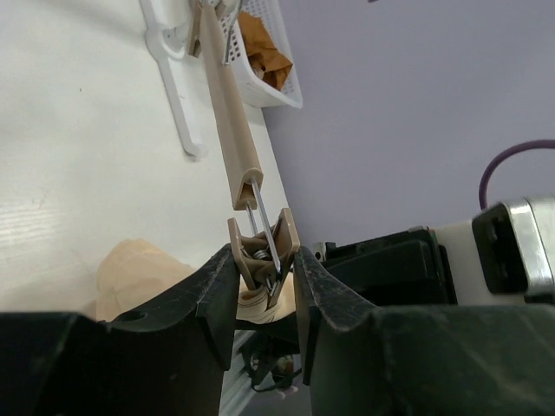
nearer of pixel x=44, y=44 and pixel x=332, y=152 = pixel x=44, y=44
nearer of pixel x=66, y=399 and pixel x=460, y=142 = pixel x=66, y=399
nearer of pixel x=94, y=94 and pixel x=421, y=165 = pixel x=94, y=94
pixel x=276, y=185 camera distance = 81 centimetres
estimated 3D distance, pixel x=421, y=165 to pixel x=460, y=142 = 9 centimetres
